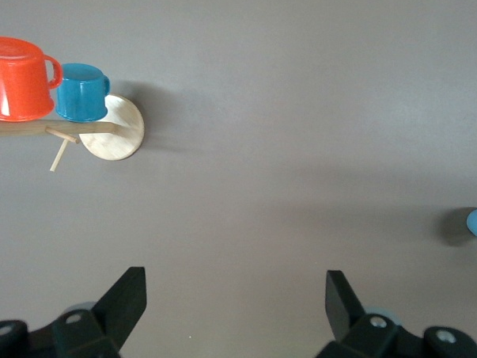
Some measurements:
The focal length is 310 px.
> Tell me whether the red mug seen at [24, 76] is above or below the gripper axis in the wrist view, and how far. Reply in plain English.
Offset is 14.9 centimetres up.
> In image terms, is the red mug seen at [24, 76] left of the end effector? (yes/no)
yes
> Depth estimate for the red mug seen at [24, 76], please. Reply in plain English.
That's 32.6 centimetres.
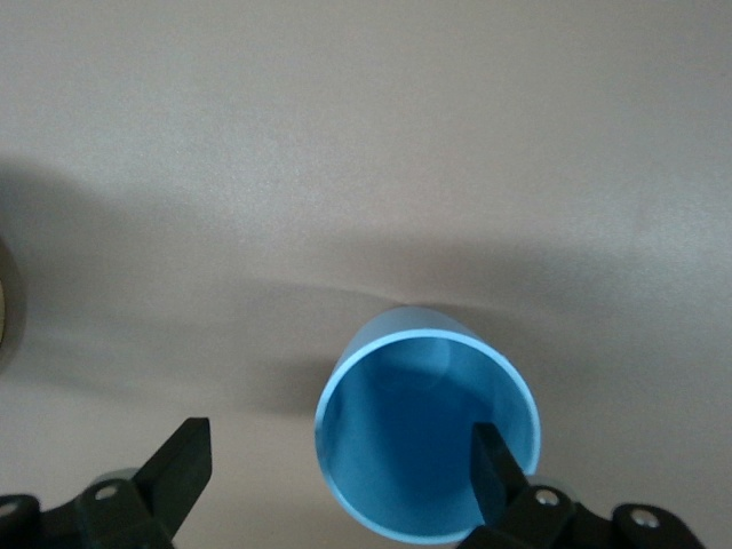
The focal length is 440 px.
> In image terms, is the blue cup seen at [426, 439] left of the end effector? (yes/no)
no
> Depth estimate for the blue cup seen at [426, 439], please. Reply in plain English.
That's 21.4 centimetres.
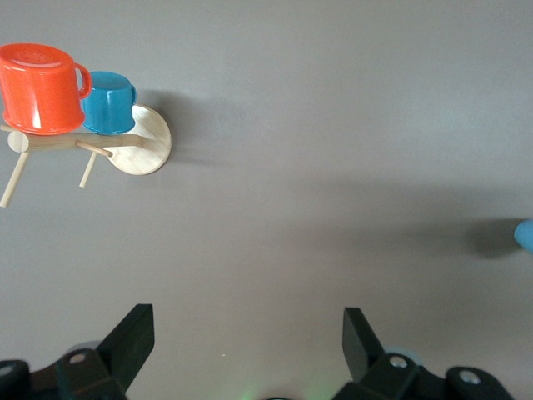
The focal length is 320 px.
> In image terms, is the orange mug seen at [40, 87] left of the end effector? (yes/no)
yes
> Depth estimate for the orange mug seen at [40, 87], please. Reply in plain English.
That's 31.6 centimetres.
